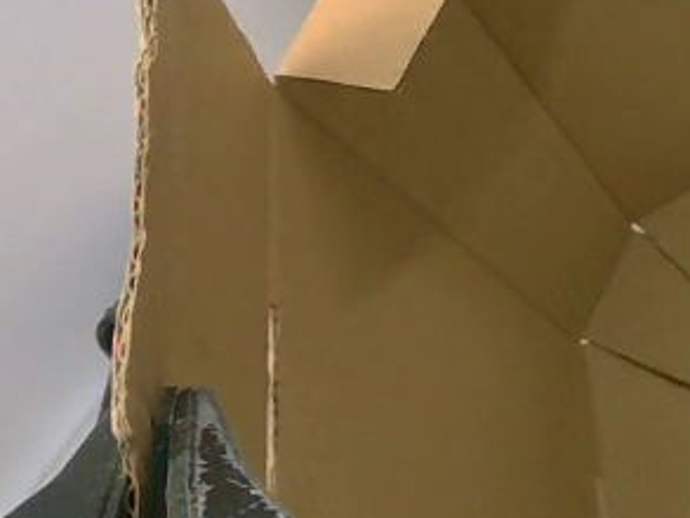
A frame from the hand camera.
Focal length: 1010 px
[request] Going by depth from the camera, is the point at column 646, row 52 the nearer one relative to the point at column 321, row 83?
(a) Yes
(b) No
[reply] (b) No
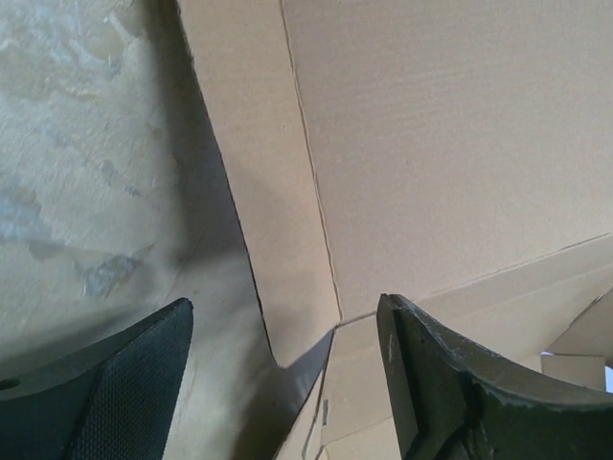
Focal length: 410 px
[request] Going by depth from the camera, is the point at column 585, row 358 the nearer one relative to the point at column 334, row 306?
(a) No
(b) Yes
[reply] (a) No
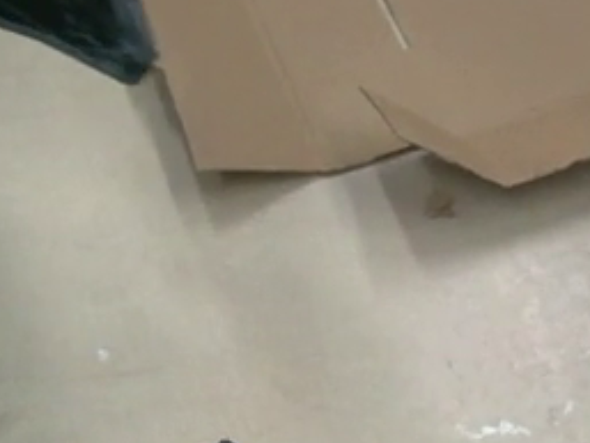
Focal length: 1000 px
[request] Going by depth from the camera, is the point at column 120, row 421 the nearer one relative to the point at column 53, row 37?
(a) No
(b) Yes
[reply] (a) No
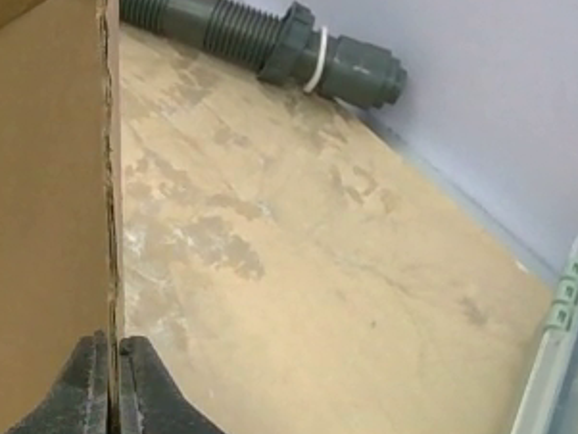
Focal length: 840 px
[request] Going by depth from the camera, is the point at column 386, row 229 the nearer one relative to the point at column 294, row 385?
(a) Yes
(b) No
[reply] (b) No
